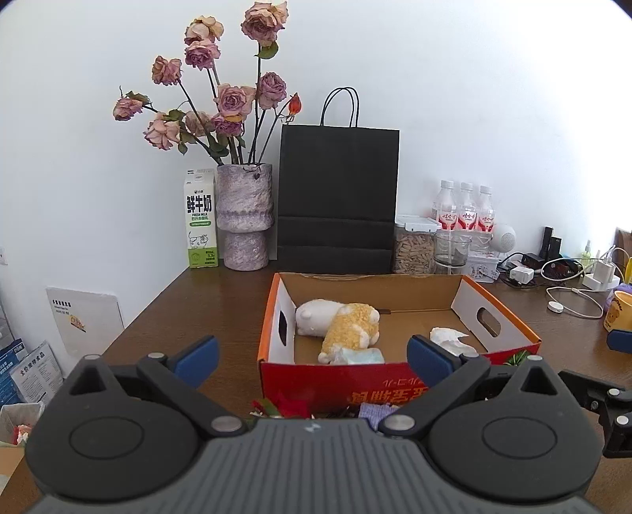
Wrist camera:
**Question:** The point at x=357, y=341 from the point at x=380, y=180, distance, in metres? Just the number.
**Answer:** 0.39

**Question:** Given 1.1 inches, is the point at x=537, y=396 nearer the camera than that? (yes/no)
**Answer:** no

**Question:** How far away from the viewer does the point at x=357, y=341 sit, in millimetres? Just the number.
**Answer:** 335

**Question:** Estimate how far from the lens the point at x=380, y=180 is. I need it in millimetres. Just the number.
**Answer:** 600

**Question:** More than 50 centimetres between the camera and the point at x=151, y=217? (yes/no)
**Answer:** yes

